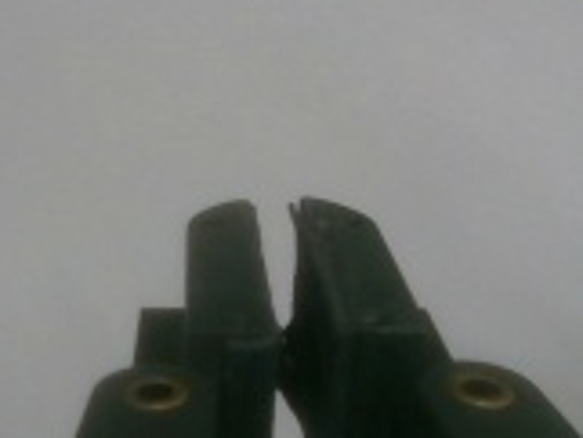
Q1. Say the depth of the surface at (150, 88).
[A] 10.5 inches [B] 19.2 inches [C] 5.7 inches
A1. [A]

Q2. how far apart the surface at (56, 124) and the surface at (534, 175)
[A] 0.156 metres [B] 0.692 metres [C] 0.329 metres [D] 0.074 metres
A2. [A]

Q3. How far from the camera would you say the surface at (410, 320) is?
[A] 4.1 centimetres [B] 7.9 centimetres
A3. [B]

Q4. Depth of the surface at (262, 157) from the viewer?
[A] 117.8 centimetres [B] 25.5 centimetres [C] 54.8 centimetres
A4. [B]

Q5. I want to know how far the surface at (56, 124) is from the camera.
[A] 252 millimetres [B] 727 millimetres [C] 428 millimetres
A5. [A]

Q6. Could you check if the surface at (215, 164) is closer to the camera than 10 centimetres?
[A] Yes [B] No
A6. [B]

